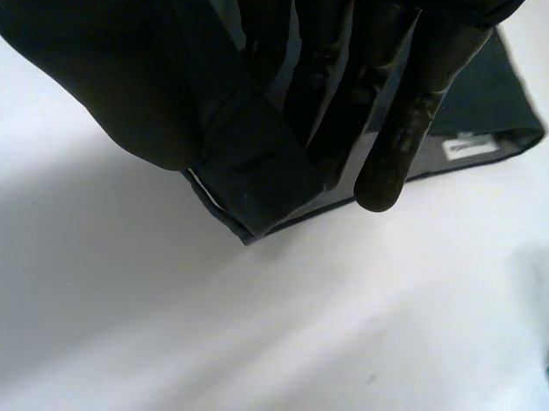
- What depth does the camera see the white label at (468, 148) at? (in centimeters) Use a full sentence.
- The white label at (468, 148) is at a depth of 28.9 cm.
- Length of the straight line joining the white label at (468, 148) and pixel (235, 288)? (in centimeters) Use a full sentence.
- The vector from the white label at (468, 148) to pixel (235, 288) has a length of 23.3 cm.
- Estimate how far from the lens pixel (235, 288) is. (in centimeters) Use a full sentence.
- The depth of pixel (235, 288) is 18.2 cm.
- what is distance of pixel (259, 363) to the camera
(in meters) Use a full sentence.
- In this image, the depth of pixel (259, 363) is roughly 0.180 m.
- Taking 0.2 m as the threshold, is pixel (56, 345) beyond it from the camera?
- No.
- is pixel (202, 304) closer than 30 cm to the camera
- Yes.
